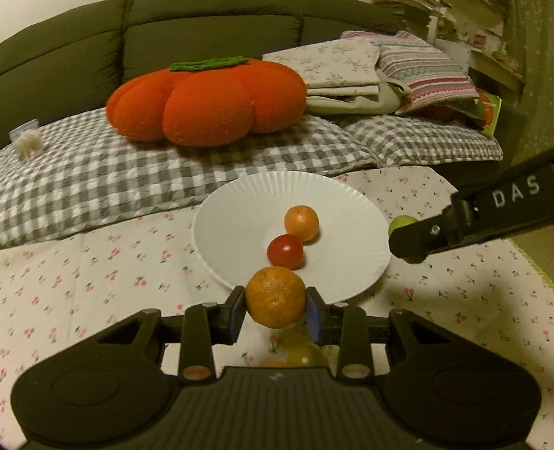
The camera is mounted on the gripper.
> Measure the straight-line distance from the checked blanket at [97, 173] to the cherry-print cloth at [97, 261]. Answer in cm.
~13.4 centimetres
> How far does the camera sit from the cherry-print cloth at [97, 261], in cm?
The camera is 28.2 centimetres from the cherry-print cloth at [97, 261].
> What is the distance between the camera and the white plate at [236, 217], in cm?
31.9 centimetres, roughly.
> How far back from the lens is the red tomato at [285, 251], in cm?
That's 27.0 centimetres.
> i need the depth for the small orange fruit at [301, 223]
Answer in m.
That's 0.297 metres.
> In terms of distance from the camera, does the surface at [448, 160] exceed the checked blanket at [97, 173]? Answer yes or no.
Yes
